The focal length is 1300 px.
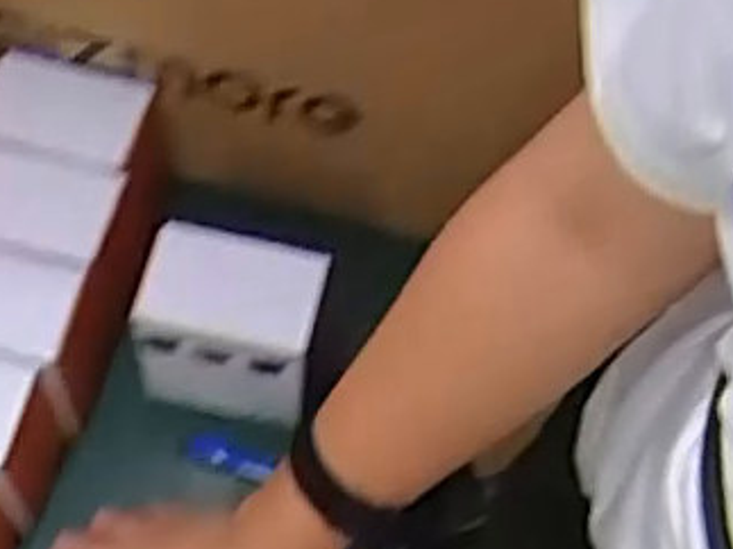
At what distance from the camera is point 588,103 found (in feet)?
1.661

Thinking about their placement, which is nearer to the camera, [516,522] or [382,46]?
[382,46]

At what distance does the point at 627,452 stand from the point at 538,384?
4.16 inches

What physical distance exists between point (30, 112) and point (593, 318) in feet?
1.231

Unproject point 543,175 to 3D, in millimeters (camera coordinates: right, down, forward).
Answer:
(70, -39, 528)

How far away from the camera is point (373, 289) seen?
890 millimetres

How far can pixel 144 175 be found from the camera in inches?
29.34

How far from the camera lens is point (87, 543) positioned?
2.311ft

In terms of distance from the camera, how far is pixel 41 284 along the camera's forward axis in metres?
0.715

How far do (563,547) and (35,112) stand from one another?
0.479 meters

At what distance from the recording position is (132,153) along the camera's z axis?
0.744m

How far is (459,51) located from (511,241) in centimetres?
17.7

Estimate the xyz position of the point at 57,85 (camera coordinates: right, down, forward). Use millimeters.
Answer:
(-183, -112, 764)

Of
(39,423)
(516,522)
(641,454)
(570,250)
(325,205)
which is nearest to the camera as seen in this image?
(570,250)

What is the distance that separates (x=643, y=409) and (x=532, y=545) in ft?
1.078

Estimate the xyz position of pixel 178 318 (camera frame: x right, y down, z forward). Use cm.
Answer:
(-10.3, 2.4, 71.0)

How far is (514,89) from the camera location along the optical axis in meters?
0.728

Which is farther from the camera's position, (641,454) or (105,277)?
(105,277)

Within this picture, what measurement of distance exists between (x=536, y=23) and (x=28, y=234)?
30.0 centimetres

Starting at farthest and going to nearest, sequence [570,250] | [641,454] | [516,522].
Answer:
[516,522] > [641,454] > [570,250]

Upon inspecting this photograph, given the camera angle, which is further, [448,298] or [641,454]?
[641,454]

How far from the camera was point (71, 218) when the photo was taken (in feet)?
2.421

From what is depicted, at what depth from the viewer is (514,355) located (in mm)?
565
